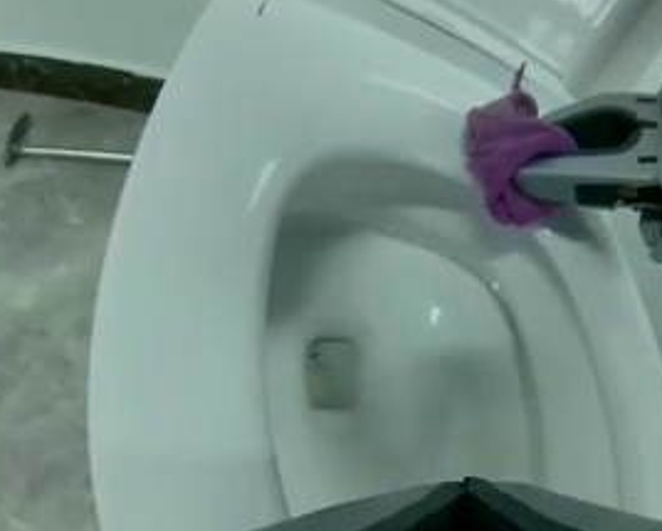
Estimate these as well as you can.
What's the distance to pixel (571, 270) from the camera position? In centimeters, please.
Answer:
approximately 25.4 centimeters
hey which is further back, pixel (475, 146) or pixel (290, 322)
Answer:
pixel (290, 322)
I'm trying to tell which is farther from the camera, pixel (322, 258) or pixel (641, 433).
Answer:
pixel (322, 258)
Depth of pixel (633, 480) from the viewer? In centimeters, please.
Answer:
approximately 16.0 centimeters
Is the gap between the camera and pixel (529, 453) smaller than 60 centimeters?
Answer:
yes
Please compute the straight-line distance between pixel (641, 433) and pixel (571, 270). In centimeters, please.
Answer:
approximately 13.7 centimeters
How far from pixel (475, 146) is pixel (290, 322)? In centimeters, please.
Answer:
approximately 27.1 centimeters
